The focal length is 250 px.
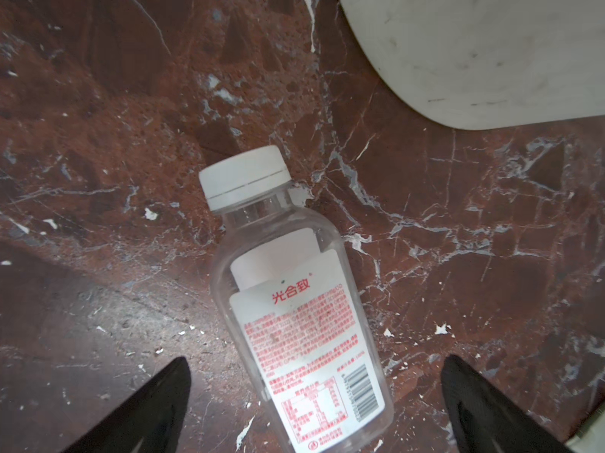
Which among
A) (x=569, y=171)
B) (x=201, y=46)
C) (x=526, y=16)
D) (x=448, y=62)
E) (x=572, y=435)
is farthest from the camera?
(x=572, y=435)

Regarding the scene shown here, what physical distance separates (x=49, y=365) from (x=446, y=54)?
23.9 cm

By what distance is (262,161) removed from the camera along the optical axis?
0.355 feet

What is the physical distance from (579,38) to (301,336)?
0.456 feet

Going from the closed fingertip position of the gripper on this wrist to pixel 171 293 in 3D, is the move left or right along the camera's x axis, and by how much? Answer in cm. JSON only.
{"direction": "left", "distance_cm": 7.7}

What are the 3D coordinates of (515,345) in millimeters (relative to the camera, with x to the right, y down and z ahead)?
(197, 103, 224)

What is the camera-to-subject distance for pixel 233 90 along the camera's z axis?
13.9cm

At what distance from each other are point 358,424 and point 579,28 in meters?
0.172

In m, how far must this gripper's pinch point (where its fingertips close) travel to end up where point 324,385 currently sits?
0.038

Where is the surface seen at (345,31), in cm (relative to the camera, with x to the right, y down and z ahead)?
(2.6, -10.7, 14.8)

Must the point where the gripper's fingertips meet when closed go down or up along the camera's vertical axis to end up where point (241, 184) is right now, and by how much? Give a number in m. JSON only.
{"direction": "up", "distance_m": 0.067}

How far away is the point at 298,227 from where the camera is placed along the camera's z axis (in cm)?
11.4

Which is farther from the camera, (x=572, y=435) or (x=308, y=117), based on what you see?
(x=572, y=435)

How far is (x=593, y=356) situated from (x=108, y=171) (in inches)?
17.90

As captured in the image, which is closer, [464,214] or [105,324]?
[105,324]

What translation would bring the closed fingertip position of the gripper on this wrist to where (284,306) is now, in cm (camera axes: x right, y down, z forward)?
(-1.2, -1.7, 1.9)

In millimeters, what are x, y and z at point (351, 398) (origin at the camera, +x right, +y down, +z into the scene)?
(25, 82, 130)

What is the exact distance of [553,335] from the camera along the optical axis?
23.6cm

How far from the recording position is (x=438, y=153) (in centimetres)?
17.5

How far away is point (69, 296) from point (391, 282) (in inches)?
7.43

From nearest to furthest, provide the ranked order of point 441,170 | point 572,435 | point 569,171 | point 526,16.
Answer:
point 526,16, point 441,170, point 569,171, point 572,435

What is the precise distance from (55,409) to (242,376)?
0.312 ft

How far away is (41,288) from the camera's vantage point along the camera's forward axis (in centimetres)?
13.2

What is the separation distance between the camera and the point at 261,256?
0.111 meters

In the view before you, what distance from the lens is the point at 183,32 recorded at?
0.426ft

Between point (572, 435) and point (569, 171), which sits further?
point (572, 435)

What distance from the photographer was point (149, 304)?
0.145 meters
